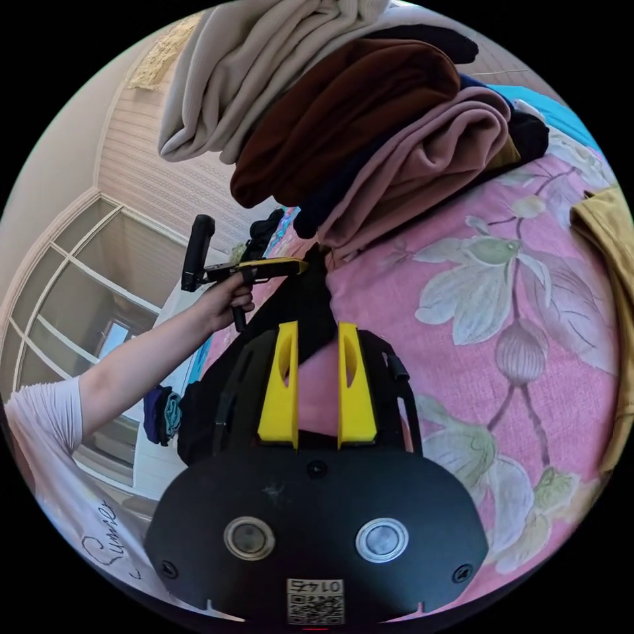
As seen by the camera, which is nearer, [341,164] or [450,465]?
[450,465]

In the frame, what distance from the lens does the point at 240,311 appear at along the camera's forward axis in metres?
0.306

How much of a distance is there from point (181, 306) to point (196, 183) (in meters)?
1.250

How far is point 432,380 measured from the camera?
0.101 meters

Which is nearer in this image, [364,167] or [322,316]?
[364,167]

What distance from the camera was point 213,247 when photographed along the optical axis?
1961mm

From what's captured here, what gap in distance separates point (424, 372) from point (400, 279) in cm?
8.3

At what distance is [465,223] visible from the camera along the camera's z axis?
114mm

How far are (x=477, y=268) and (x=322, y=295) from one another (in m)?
0.183

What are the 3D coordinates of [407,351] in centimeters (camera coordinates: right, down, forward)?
(6.3, 1.9, 12.3)

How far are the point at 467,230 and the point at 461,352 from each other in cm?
10.0

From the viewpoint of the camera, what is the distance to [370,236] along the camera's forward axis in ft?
0.616

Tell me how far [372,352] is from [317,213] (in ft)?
0.554

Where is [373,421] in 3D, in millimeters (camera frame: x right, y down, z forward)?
(21, 36, 63)

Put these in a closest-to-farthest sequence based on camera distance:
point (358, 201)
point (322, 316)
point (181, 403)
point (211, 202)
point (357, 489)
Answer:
point (357, 489), point (358, 201), point (322, 316), point (181, 403), point (211, 202)

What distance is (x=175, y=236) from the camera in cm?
173.2

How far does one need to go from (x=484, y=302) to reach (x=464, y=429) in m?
0.077

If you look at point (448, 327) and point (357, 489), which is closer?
point (357, 489)

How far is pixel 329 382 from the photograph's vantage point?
0.560 ft

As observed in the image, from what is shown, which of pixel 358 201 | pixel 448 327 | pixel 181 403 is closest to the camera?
pixel 448 327

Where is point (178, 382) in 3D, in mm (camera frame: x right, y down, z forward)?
(-1160, 481, 1243)

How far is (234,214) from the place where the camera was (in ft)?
5.394

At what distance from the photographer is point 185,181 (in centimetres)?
123.6
